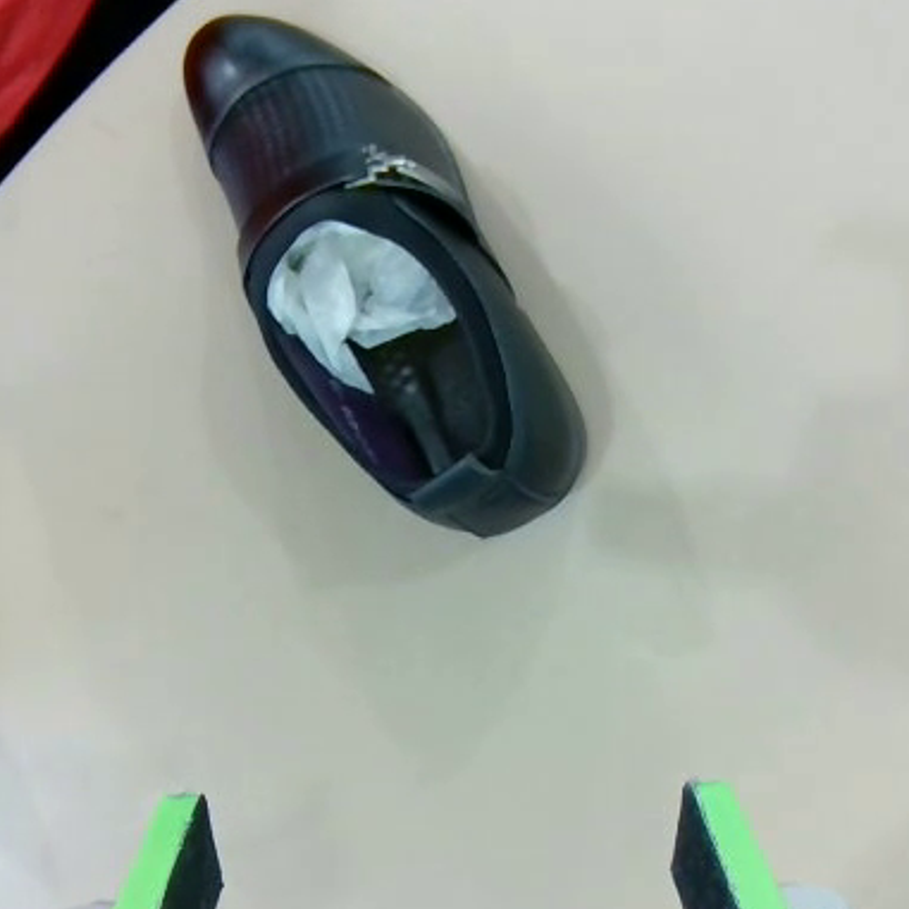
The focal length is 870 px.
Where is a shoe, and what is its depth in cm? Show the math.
Location: (277, 132)
Opposite edges: (261, 325), (475, 219)
Size in the image = √((475 - 261)² + (325 - 219)²) = 239 px
Actual size ≈ 8.6 cm
Distance = focal length × actual size / size in the image = 870 × 8.6 / 239 = 31.3 cm
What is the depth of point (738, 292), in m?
0.315
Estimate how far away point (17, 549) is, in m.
0.470
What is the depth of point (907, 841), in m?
0.322
